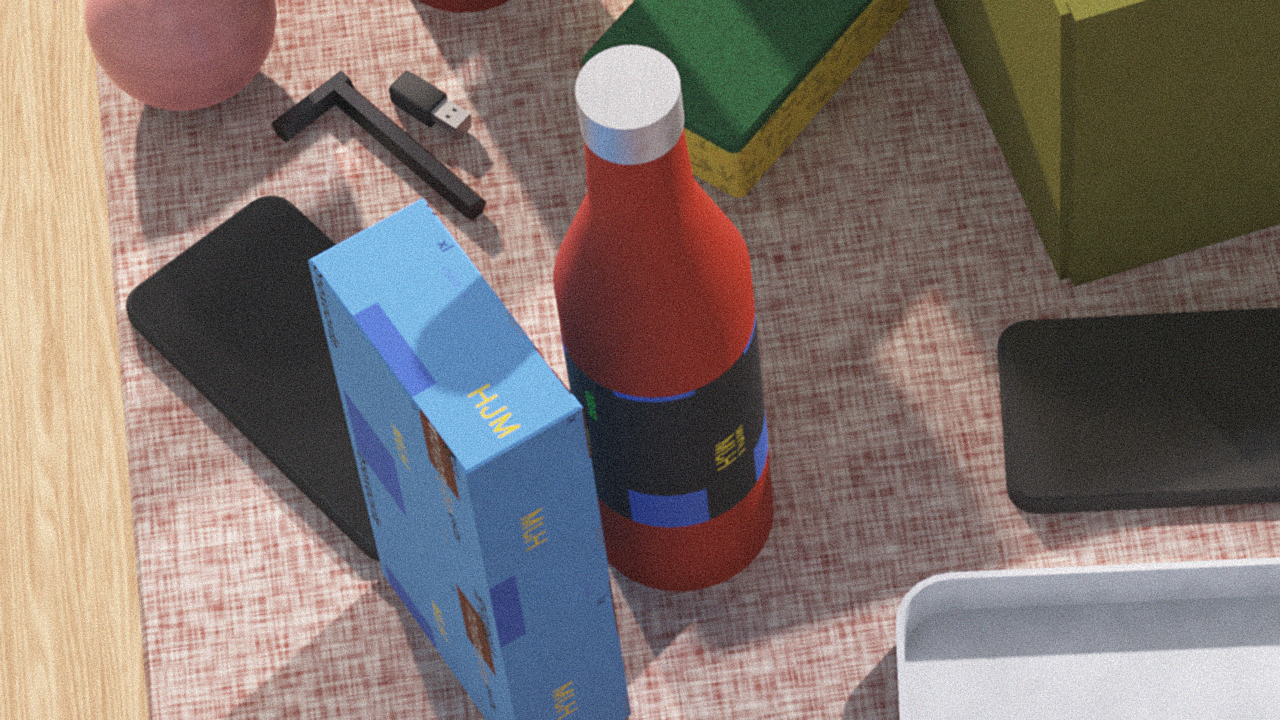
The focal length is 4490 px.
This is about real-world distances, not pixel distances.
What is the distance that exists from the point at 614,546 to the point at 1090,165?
0.197m

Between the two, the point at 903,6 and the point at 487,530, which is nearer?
the point at 487,530

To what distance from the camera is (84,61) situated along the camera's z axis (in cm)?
271.4

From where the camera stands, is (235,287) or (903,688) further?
(235,287)

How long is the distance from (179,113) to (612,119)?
1.123 ft

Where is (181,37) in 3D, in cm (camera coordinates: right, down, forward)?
(-15.6, -11.0, 152.8)

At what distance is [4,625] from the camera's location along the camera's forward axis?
2.497m

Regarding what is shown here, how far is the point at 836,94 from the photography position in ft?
5.118

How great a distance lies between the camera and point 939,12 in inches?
62.02

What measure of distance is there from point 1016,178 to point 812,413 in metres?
0.115

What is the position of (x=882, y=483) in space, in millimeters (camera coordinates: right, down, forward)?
(79, 40, 1470)

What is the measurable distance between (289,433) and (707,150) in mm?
172

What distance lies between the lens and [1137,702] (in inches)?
55.69

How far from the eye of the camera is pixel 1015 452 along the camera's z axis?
1463 mm

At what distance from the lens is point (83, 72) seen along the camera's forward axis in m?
2.710

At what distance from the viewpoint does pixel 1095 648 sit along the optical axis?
1.426 metres

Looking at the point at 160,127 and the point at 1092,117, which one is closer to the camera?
the point at 1092,117
